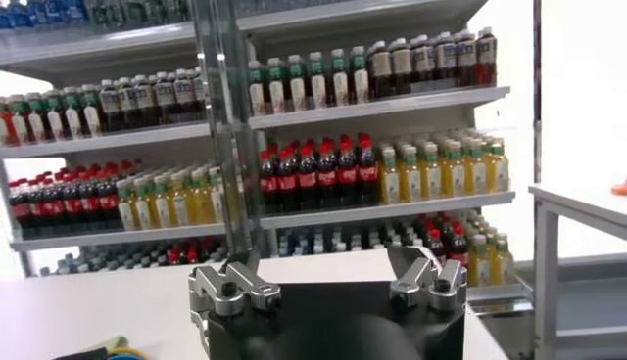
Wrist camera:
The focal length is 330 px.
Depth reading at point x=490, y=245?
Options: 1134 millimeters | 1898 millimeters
1134 millimeters

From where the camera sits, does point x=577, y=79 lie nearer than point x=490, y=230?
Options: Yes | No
No

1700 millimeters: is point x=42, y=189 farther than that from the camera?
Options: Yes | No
No

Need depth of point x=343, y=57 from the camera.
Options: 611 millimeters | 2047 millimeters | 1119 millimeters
1119 millimeters

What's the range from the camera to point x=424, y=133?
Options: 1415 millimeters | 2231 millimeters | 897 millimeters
1415 millimeters

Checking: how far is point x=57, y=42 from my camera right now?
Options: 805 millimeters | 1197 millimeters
1197 millimeters

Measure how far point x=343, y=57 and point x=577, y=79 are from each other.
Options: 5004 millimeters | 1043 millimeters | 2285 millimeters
1043 millimeters

